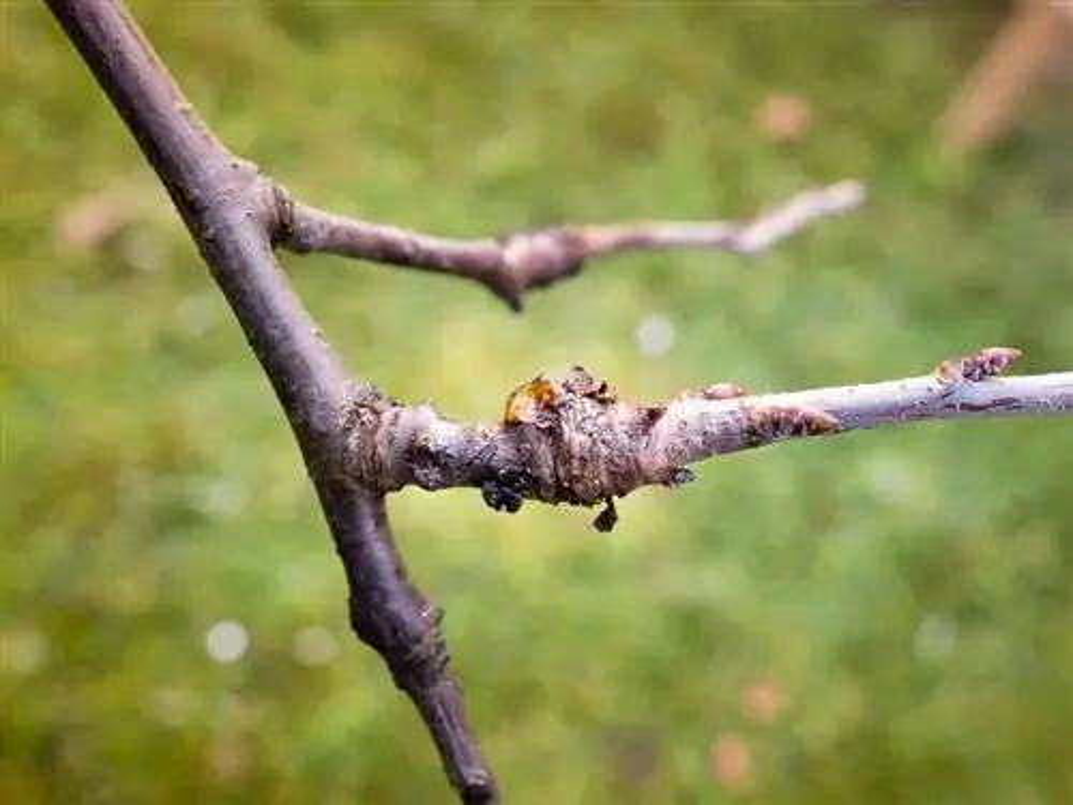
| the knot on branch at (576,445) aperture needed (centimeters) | 1.7 |
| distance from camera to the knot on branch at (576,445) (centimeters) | 22.2 |
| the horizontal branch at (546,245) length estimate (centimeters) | 8.7 |
